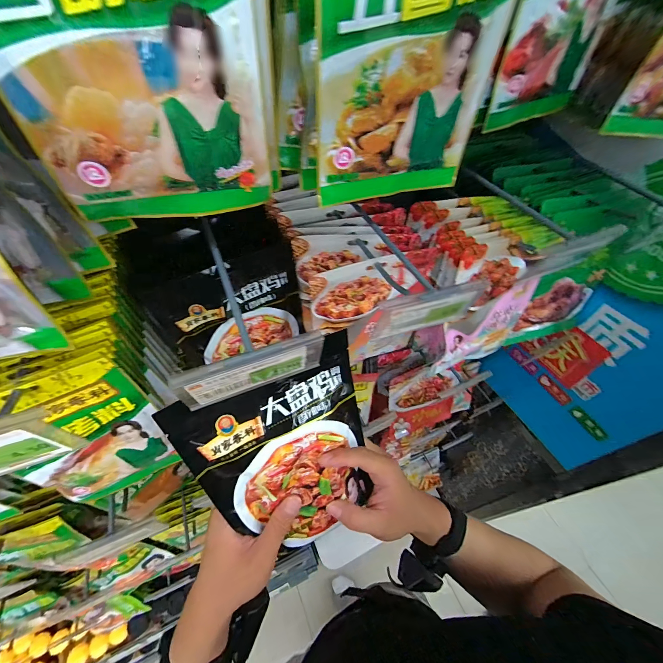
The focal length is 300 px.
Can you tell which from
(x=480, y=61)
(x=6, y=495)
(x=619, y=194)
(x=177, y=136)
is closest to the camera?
(x=177, y=136)

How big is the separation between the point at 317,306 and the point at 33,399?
0.248m

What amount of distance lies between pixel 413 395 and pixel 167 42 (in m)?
0.571

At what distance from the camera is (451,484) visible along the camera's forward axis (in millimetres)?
1200

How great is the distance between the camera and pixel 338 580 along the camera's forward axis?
117.7 cm

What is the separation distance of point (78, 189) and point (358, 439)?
0.300 m

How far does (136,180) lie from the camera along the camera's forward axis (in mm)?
181

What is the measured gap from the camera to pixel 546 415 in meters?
0.668

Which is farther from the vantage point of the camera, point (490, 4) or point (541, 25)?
point (541, 25)

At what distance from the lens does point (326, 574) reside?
1.197 m

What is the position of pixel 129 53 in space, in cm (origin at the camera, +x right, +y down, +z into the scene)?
(-9.8, -13.4, 14.5)

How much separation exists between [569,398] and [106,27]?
0.791m

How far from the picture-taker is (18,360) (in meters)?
0.232

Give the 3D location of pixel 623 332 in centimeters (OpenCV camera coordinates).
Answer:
(47.3, 0.1, 48.4)

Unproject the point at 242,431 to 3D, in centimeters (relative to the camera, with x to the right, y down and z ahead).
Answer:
(-7.4, 8.3, 24.8)

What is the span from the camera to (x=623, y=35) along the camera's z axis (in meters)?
0.273

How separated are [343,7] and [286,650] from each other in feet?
5.176

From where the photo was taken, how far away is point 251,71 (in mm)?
165

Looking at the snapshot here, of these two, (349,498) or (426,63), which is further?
(349,498)

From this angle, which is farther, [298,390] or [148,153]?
[298,390]

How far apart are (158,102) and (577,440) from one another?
83.4cm

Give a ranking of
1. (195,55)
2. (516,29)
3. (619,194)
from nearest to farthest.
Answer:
(195,55)
(516,29)
(619,194)

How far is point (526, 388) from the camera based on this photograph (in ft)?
2.249
